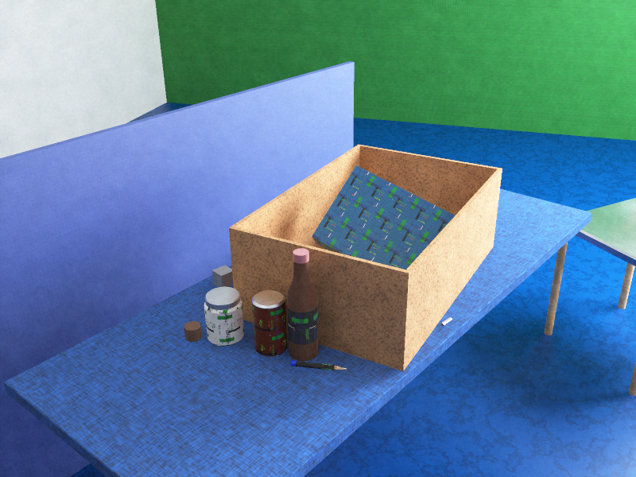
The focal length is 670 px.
Query: For this image, determine the depth of the jar seen at <223, 316>. A rough figure will do.
Result: 1.4 m.
Query: For this image, determine the depth of the bottle seen at <302, 310>. A rough figure will do.
Result: 1.3 m.
Query: For this image, determine the depth of the cylinder seen at <192, 331>. A rough figure will do.
Result: 1.4 m.
Query: For this image, determine the depth of the pen seen at <316, 366>. A rough figure will do.
Result: 1.3 m.
Query: For this image, determine the depth of the point at <620, 451>. A rough figure will do.
Result: 2.0 m.
Query: For this image, determine the depth of the point at <218, 277>. A rough figure will do.
Result: 1.6 m.
Query: How far does the camera sit from the point at <91, 401>? A rough figure will do.
Result: 1.2 m.
Query: what is distance of the point at <231, 250> to the camera
A rough figure will do.
Result: 1.4 m.
